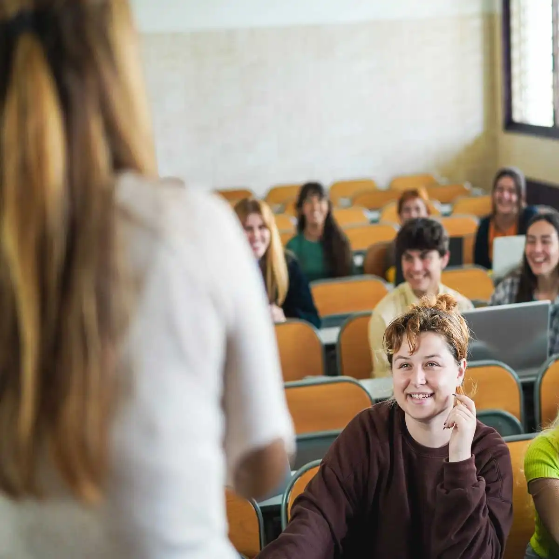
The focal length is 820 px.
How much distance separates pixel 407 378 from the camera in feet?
6.53

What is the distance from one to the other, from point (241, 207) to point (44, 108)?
11.6 feet

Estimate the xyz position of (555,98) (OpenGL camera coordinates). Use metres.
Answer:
(2.58, 1.70, -7.64)

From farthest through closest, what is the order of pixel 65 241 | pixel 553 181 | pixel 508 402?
pixel 553 181
pixel 508 402
pixel 65 241

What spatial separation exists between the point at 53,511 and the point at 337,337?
2992 millimetres

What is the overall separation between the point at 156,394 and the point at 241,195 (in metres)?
7.48

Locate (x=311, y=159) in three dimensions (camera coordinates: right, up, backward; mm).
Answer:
(346, 1305, -8836)

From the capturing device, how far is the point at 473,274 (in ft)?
15.0

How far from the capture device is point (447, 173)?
9078 millimetres

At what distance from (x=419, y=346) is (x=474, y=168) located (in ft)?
24.3

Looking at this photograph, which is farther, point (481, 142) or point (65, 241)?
point (481, 142)

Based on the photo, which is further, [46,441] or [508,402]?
[508,402]

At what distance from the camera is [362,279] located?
453 cm

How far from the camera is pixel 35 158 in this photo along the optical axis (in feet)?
2.50

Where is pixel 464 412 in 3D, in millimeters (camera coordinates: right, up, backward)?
(433, -310, -1907)

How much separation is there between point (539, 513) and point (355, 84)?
7149 millimetres

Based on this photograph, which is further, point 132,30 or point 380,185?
point 380,185

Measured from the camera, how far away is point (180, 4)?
27.1 feet

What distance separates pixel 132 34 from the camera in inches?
32.9

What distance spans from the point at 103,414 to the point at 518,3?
8503 mm

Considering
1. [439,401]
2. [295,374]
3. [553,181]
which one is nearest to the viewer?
[439,401]

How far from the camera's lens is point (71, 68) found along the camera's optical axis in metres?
0.80

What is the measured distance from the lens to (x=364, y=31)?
8.59 m
